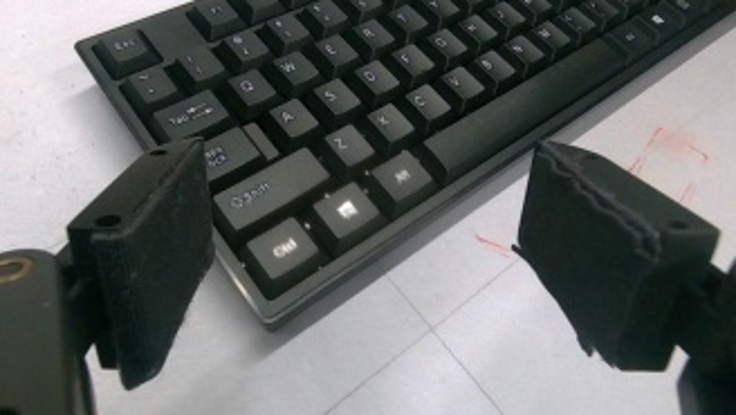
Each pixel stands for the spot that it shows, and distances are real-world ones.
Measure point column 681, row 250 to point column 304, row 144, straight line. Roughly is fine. 12 cm
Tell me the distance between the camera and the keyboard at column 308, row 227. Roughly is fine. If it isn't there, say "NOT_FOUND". 15 cm
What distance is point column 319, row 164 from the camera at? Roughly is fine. 16 cm
